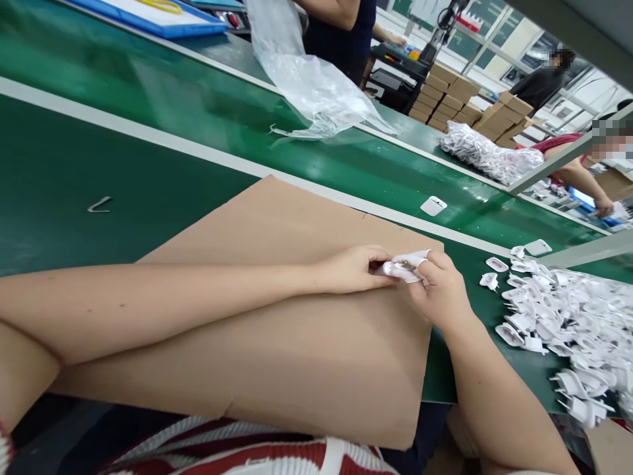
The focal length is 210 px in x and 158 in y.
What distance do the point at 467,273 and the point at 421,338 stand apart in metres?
0.209

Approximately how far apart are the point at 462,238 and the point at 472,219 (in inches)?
5.55

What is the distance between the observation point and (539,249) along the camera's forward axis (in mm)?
393

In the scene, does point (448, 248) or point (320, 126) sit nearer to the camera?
point (448, 248)

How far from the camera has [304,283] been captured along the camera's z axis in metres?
0.245

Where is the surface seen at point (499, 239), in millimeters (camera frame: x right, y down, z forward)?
(467, 5, 421)

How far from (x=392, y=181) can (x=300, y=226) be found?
31.9 centimetres

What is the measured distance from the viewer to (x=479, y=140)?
23.75 inches

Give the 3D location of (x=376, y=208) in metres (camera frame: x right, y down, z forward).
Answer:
(0.120, -0.078, 0.407)

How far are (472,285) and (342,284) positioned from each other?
290mm

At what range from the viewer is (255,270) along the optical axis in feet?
0.804

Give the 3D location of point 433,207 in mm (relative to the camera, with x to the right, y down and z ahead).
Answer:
(262, -94, 420)

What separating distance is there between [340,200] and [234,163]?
0.643 ft

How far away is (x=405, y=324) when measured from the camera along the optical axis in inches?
10.63

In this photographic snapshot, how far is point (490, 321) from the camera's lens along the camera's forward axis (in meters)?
0.286

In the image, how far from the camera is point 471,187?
0.714 metres

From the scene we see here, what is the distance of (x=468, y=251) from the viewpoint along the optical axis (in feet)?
1.243

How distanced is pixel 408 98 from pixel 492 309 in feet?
9.887

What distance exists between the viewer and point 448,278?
0.653 ft
